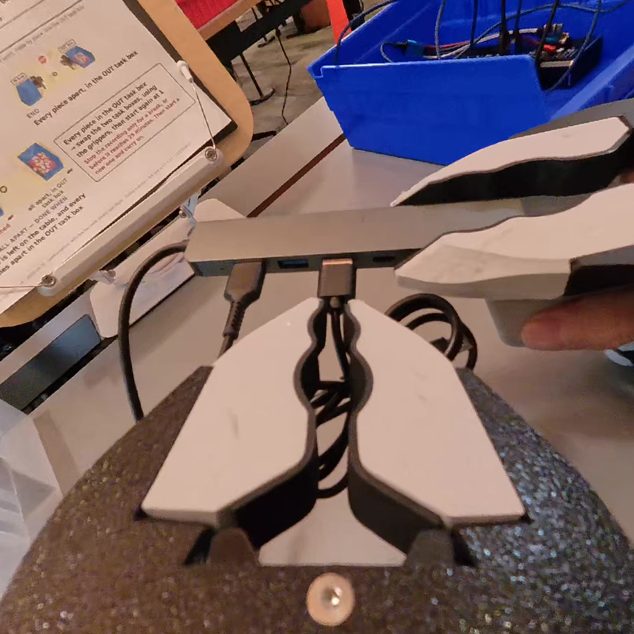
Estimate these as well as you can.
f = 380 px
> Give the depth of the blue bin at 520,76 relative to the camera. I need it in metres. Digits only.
0.258
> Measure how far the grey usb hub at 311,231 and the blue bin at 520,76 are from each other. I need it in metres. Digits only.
0.211
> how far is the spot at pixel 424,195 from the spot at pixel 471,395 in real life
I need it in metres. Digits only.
0.105
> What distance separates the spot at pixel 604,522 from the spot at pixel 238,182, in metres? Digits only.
0.614
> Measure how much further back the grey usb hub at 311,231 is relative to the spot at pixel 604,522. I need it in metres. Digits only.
0.101
